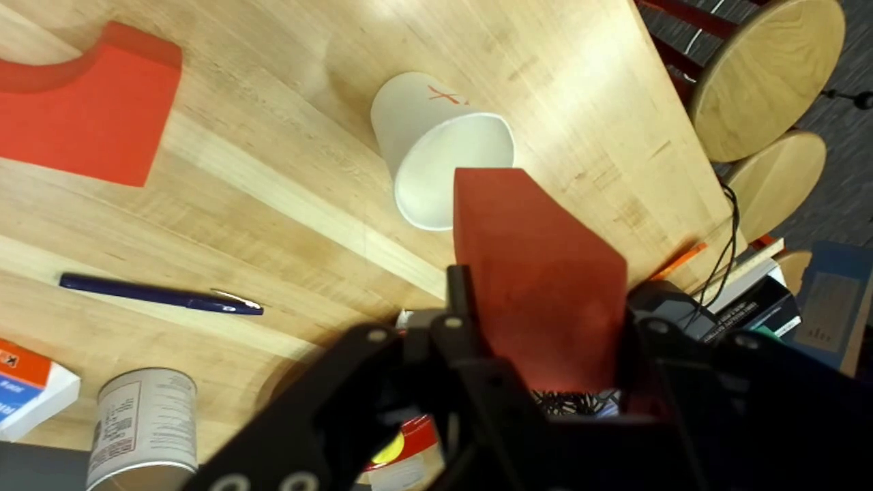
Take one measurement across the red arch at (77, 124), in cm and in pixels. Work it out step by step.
True size ≈ 6.9 cm
Endpoints: (67, 172), (96, 42)
Size in the image = √((96 - 67)² + (172 - 42)²) = 133 px
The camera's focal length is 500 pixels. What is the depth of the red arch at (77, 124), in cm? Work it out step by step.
Depth = focal length × true size / size in the image = 500 × 6.9 / 133 = 25.9 cm
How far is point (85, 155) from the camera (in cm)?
26.1
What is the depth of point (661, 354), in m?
0.114
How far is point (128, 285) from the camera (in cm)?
36.0
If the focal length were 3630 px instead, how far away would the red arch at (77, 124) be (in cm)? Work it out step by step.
Depth = focal length × true size / size in the image = 3630 × 6.9 / 133 = 188.3 cm
